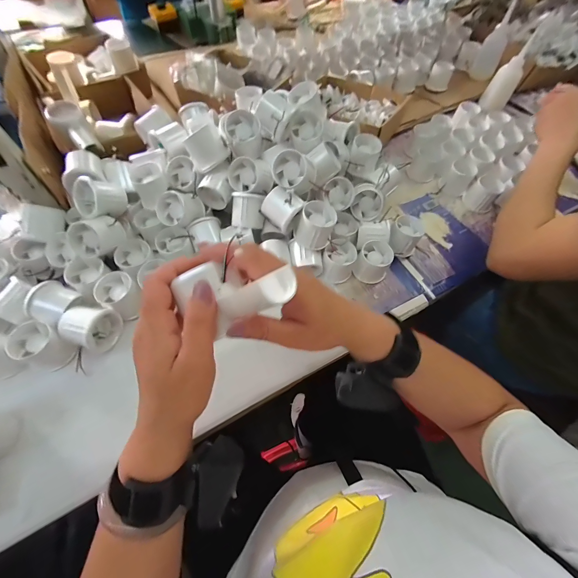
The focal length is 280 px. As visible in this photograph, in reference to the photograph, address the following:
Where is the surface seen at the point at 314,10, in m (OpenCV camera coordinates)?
(0.094, -1.046, 1.052)

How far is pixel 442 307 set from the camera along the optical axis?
664mm

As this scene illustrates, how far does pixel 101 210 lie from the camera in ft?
1.351

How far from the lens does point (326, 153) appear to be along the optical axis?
0.421 meters

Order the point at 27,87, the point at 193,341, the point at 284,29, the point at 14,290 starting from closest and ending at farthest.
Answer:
the point at 193,341 → the point at 14,290 → the point at 27,87 → the point at 284,29

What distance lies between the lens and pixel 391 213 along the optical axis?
21.95 inches

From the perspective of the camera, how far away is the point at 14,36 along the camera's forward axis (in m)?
0.846

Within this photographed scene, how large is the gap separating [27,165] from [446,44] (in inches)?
44.13

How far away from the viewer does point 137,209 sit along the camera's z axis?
0.458 meters

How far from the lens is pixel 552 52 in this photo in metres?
0.728

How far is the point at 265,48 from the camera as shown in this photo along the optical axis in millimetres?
742

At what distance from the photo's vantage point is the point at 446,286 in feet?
1.567

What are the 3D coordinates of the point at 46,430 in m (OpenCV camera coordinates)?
(-0.294, 0.172, 0.340)

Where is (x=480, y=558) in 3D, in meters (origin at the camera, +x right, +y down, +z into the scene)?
(0.127, 0.179, 0.186)

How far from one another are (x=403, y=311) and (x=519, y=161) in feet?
1.454

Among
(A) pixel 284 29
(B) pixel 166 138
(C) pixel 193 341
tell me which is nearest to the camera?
(C) pixel 193 341

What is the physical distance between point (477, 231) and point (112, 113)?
864mm

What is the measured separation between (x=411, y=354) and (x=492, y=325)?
445mm

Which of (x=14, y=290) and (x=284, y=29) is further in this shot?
(x=284, y=29)

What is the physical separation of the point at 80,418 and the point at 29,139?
450mm

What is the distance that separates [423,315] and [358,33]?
2.781ft

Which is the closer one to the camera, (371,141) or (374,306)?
(374,306)
